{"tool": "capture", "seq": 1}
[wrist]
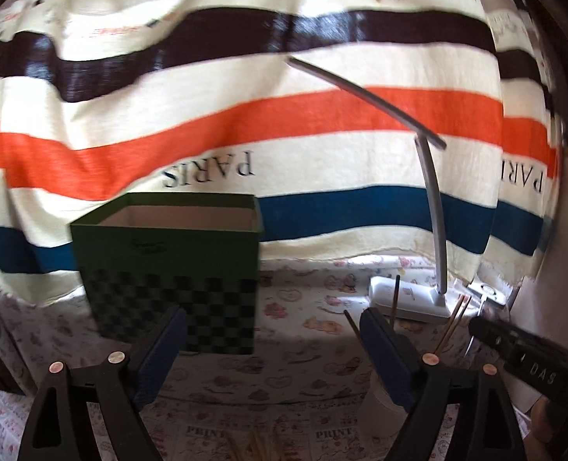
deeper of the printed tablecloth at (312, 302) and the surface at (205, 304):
printed tablecloth at (312, 302)
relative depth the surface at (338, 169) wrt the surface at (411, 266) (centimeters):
-8
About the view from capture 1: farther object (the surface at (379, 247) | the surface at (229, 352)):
surface at (379, 247)
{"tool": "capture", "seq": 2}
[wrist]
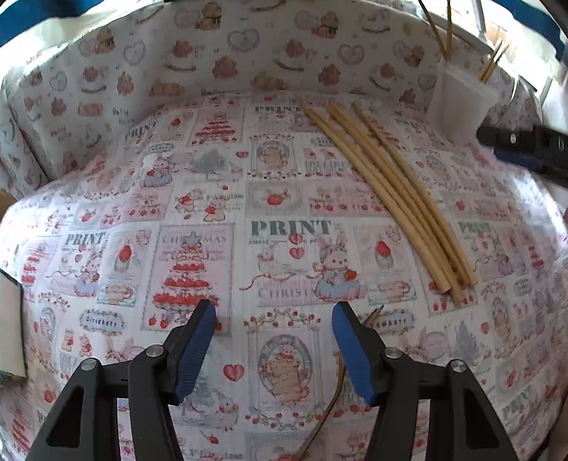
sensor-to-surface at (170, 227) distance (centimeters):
15
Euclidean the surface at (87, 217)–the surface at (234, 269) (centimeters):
16
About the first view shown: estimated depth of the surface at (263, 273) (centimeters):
34
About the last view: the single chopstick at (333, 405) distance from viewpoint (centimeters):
10
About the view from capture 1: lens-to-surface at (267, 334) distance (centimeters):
25
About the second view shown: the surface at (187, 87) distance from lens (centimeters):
25
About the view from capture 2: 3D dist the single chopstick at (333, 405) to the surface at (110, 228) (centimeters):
20
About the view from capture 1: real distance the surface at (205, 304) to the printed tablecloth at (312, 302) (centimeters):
17
